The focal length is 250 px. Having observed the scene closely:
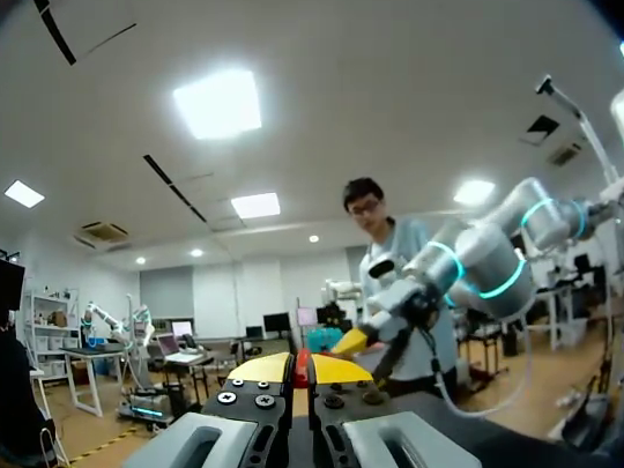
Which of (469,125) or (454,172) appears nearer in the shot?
(469,125)

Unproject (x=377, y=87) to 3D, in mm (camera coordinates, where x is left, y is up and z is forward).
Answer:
(-524, 1176, 1655)

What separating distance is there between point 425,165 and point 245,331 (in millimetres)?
4255

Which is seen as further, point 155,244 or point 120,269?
point 120,269

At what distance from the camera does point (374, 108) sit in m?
1.881

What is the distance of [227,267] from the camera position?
468.4 centimetres

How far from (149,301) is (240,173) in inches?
161.59

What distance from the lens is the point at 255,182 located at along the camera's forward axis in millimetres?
2752

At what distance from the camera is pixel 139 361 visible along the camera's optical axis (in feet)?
6.244

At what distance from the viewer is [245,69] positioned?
1363mm

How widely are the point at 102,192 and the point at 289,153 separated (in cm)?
228.2

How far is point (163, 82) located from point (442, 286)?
1909 mm

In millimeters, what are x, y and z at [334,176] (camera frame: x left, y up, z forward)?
(-272, 695, 2883)

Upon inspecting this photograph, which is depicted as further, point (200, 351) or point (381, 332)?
point (200, 351)

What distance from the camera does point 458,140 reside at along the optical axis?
2316mm

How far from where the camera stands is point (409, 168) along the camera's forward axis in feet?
9.366

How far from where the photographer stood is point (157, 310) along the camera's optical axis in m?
4.471

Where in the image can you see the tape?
[302,359]
